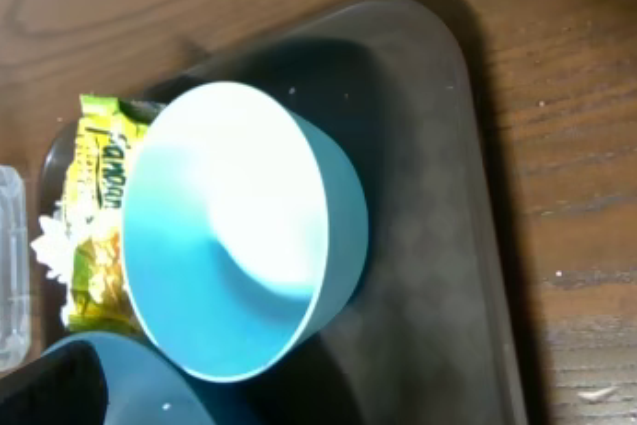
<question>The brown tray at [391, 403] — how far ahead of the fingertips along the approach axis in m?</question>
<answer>0.113</answer>
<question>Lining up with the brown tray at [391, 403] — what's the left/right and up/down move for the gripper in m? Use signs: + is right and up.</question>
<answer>0.000, -0.118</answer>
